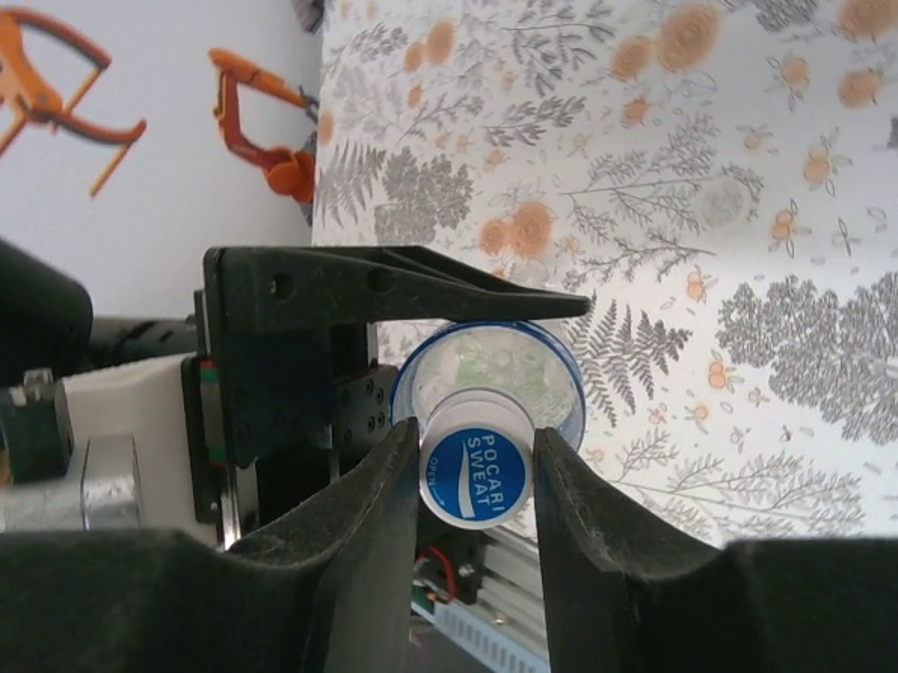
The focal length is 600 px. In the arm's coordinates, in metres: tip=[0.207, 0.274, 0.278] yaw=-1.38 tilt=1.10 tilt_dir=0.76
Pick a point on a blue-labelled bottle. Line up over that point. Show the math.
Blue-labelled bottle: at (468, 414)
Where the gripper would land: (829, 389)
Offset right in the picture ≈ 0.012 m (as if seen from straight overhead; perspective puts the point's pixel left of the landing spot)
Offset up in the picture ≈ 0.007 m (as if seen from straight overhead; perspective puts the point's pixel below the landing spot)
Picture right, in the arm's axes = (cos(yaw), sin(yaw)) = (cos(-1.38), sin(-1.38)) = (0.190, -0.982)
Picture up, in the arm's axes = (-sin(yaw), cos(yaw)) = (0.982, 0.190)
Move = offset right × picture right + offset up × picture up = 0.012 × (0.190, -0.982) + 0.007 × (0.982, 0.190) = (0.009, -0.010) m
Goal = tip + move = (0.207, 0.274) + (0.009, -0.010) = (0.216, 0.264) m
Distance to move = √(0.009² + (-0.010)²) = 0.013 m
Already lined up (within 0.02 m)? 0.013 < 0.02, so yes
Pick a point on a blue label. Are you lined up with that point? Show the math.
Blue label: at (474, 468)
Where the gripper would land: (829, 389)
Offset right in the picture ≈ 0.016 m (as if seen from straight overhead; perspective puts the point's pixel left of the landing spot)
Offset up in the picture ≈ -0.004 m
Picture right, in the arm's axes = (cos(yaw), sin(yaw)) = (cos(-1.38), sin(-1.38)) = (0.190, -0.982)
Picture up, in the arm's axes = (-sin(yaw), cos(yaw)) = (0.982, 0.190)
Move = offset right × picture right + offset up × picture up = 0.016 × (0.190, -0.982) + (-0.004) × (0.982, 0.190) = (-0.001, -0.016) m
Goal = tip + move = (0.207, 0.274) + (-0.001, -0.016) = (0.206, 0.258) m
Distance to move = √((-0.001)² + (-0.016)²) = 0.016 m
Lined up (within 0.02 m)? 0.016 < 0.02, so yes
